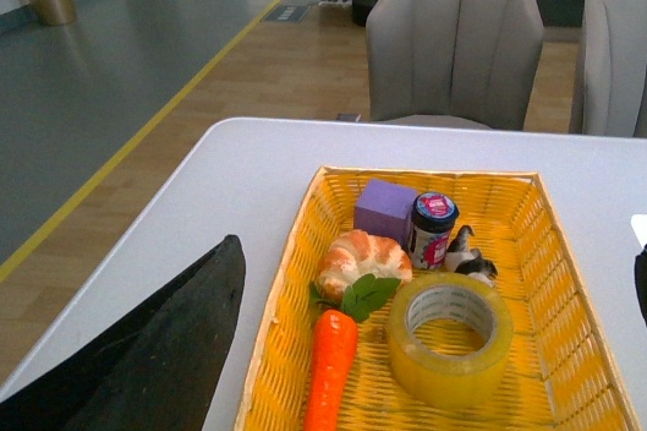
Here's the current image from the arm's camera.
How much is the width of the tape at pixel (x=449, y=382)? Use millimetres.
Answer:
Around 103 millimetres
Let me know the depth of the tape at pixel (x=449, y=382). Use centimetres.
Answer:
Around 39.0 centimetres
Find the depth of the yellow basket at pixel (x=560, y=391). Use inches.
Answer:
Around 16.4 inches
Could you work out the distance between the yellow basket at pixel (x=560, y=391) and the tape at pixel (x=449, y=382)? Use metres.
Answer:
Around 0.104 metres
